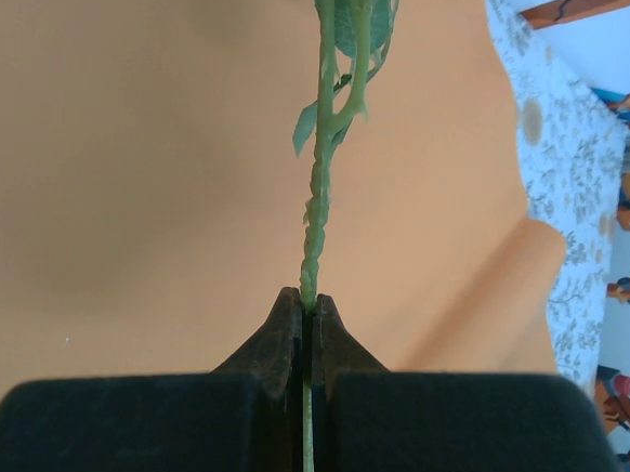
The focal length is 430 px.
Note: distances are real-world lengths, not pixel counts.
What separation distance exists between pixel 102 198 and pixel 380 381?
141mm

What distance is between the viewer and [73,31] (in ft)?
0.451

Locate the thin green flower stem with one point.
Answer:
(313, 235)

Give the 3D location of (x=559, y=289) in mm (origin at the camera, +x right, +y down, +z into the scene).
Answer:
(245, 54, 428)

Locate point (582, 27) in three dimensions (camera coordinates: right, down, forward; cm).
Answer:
(22.5, -17.5, 36.3)

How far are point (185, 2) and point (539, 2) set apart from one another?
303mm

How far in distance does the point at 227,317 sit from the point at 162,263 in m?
0.038

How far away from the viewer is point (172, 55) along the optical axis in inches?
6.28

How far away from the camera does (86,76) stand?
141 mm

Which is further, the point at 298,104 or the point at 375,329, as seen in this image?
the point at 375,329

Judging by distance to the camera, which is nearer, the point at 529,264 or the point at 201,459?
the point at 201,459

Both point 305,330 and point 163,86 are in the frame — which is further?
point 163,86

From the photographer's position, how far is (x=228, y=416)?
0.109 feet

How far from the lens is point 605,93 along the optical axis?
47.0 cm

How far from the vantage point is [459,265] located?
11.79 inches

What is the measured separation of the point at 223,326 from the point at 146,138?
8.2cm

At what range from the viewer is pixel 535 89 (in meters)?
0.364

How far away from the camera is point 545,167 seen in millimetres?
385
